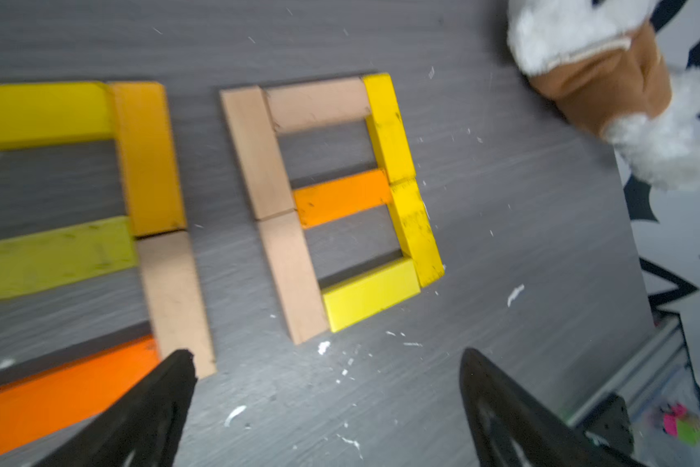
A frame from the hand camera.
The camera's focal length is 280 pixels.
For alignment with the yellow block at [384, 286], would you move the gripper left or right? Confirmed: right.
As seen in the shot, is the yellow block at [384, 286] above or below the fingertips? The yellow block at [384, 286] appears above the fingertips in the shot.
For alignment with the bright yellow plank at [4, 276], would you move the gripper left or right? Confirmed: left.
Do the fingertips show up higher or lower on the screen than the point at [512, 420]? The fingertips are higher in the 2D image.
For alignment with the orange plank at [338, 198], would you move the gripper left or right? Confirmed: right.
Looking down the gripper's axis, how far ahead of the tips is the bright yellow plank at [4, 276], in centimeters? Roughly 5.3 centimeters ahead of the tips.
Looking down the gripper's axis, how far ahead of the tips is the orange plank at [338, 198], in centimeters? The orange plank at [338, 198] is 14.3 centimeters ahead.
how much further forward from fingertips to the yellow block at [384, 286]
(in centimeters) Still 11.9 centimeters.
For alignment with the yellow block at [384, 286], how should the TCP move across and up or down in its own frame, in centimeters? It's 5.6 centimeters right and 7.0 centimeters down.
